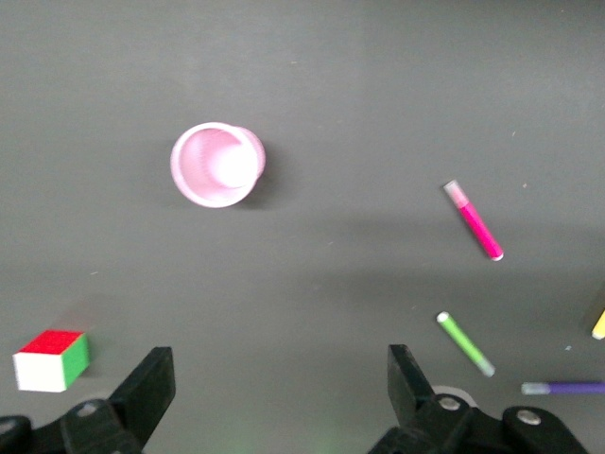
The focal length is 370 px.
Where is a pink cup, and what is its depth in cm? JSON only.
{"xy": [217, 160], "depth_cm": 48.0}
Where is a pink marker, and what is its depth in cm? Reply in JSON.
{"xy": [452, 188], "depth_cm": 48.9}
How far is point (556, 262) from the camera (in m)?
0.519
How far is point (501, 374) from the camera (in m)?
0.569
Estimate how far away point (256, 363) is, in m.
0.568
